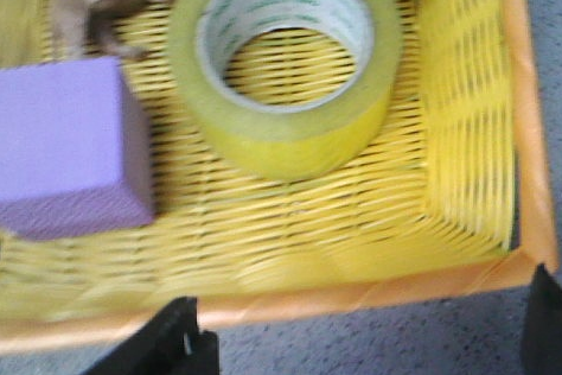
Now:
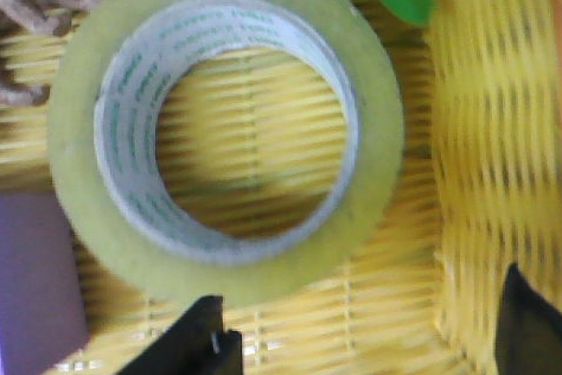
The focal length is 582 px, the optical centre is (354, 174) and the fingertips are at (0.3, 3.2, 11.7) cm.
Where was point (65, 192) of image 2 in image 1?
[174, 67]
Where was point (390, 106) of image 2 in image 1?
[393, 26]
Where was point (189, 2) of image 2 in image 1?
out of view
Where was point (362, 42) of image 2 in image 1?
out of view
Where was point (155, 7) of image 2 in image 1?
out of view
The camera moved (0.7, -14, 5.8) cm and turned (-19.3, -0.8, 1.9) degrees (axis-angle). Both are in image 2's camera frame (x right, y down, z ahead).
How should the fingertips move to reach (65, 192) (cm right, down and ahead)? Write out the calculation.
Match in image 1: (174, 67)
Lens distortion: small
Without the rotation = (174, 67) rotated by (19.3, 0.8, -1.9) degrees = (153, -150)
Parallax in y = -150 − 192 = -342 px
Pixels from centre = -150 − 174 = -324 px
Depth = (focal length × move down − pixels from centre × move ahead) ÷ parallax = (582 × (-14) − (-324) × 5.8) ÷ (-342) = (-8148 − (-1879.2)) ÷ (-342) = -6268.8 ÷ (-342) = 18.3 cm
Right of the camera = (x − centre x) × depth ÷ focal length = (65 − 354) × 18.3 ÷ 582 = -9.1 cm
Down from the camera = (y − centre y) × depth ÷ focal length = (192 − 174) × 18.3 ÷ 582 = 0.6 cm
Offset = (right, down, depth) − fingertips = (-9.1, 0.6, 18.3) − (0.3, 3.2, 11.7) = (-9.4, -2.6, 6.6) cm
Between the fingers? no
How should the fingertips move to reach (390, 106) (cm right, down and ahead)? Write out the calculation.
Match in image 1: (393, 26)
Lens distortion: small
Without the rotation = (393, 26) rotated by (19.3, 0.8, -1.9) degrees = (399, -214)
Parallax in y = -214 − 106 = -320 px
Pixels from centre = -214 − 174 = -388 px
Depth = (focal length × move down − pixels from centre × move ahead) ÷ parallax = (582 × (-14) − (-388) × 5.8) ÷ (-320) = (-8148 − (-2250.4)) ÷ (-320) = -5897.6 ÷ (-320) = 18.4 cm
Right of the camera = (x − centre x) × depth ÷ focal length = (390 − 354) × 18.4 ÷ 582 = 1.1 cm
Down from the camera = (y − centre y) × depth ÷ focal length = (106 − 174) × 18.4 ÷ 582 = -2.1 cm
Offset = (right, down, depth) − fingertips = (1.1, -2.1, 18.4) − (0.3, 3.2, 11.7) = (0.8, -5.3, 6.7) cm
Between the fingers? no
